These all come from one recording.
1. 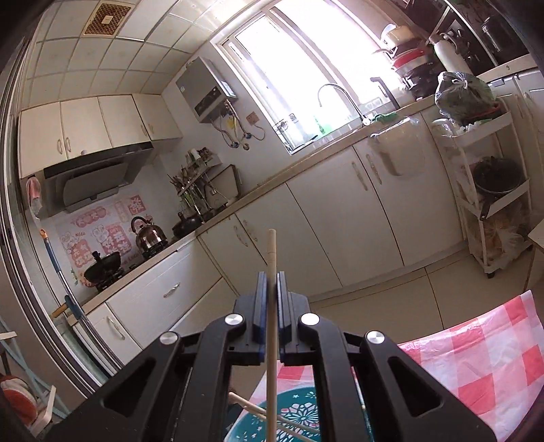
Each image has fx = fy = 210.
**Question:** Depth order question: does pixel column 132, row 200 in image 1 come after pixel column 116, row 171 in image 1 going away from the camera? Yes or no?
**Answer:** yes

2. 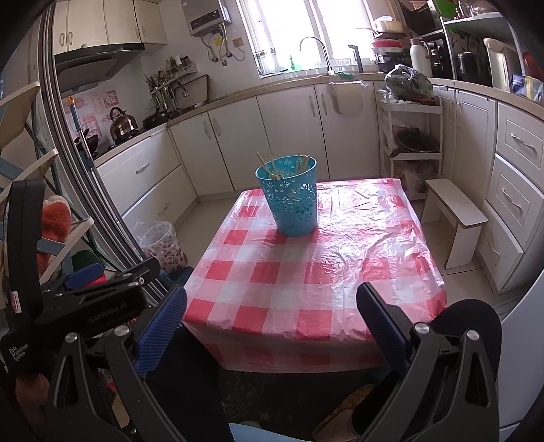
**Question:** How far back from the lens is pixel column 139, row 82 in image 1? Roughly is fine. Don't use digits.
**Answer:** one hundred thirty centimetres

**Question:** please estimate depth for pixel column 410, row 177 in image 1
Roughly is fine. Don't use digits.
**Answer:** seventy-six centimetres

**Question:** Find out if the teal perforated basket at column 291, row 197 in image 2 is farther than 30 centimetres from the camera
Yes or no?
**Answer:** yes

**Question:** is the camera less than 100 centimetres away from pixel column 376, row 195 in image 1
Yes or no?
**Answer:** yes

